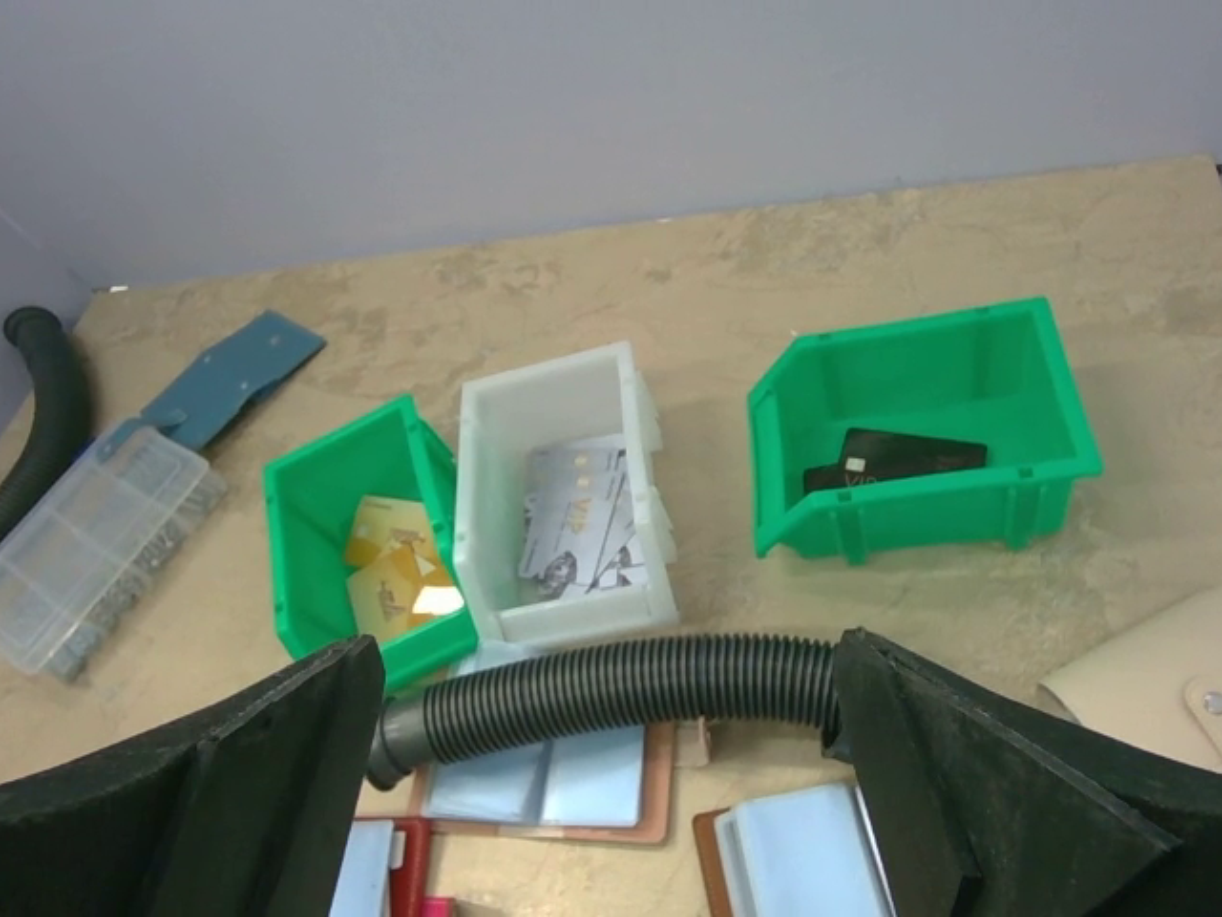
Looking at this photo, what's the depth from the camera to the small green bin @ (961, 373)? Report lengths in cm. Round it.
51 centimetres
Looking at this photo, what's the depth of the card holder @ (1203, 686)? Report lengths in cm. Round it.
38 centimetres
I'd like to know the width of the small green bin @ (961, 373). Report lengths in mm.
184 millimetres
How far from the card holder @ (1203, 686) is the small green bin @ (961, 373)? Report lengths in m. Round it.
0.21 metres
